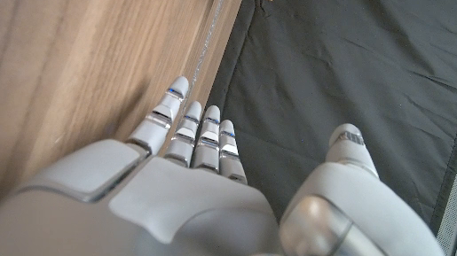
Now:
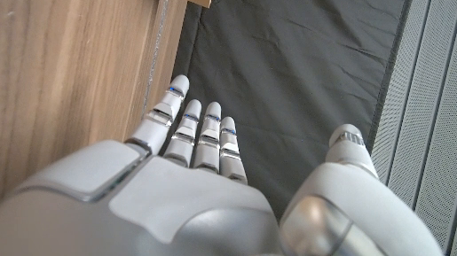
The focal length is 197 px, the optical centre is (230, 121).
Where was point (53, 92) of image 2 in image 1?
[81, 35]
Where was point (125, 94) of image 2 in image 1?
[168, 83]
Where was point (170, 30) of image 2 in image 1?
[220, 35]
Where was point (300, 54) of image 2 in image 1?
[356, 76]
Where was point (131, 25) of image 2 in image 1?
[187, 2]
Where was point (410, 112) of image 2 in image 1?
out of view
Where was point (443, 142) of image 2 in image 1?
out of view
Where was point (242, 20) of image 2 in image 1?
[293, 36]
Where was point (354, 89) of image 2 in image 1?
[423, 123]
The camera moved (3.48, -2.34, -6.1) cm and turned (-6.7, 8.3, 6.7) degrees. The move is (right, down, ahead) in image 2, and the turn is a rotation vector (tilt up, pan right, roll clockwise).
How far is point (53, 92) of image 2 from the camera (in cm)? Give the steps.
Match in image 1: (81, 35)
Lens distortion: small, but non-square pixels can throw off triangulation
Estimated depth: about 14.8 cm
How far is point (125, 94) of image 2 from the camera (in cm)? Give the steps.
Match in image 1: (168, 83)
Lens distortion: small
Corrected for the turn = (168, 83) rotated by (6.7, -8.3, -6.7) degrees = (127, 65)
Parallax in y = 65 - 94 = -29 px
Pixels from centre = 65 - 121 = -56 px
Depth = (focal length * move down - pixels from centre * move ahead) / parallax = (197 * (-2.34) - (-56) * (-6.1)) / (-29) = (-460.98 - 341.6) / (-29) = -802.58 / (-29) = 27.7 cm
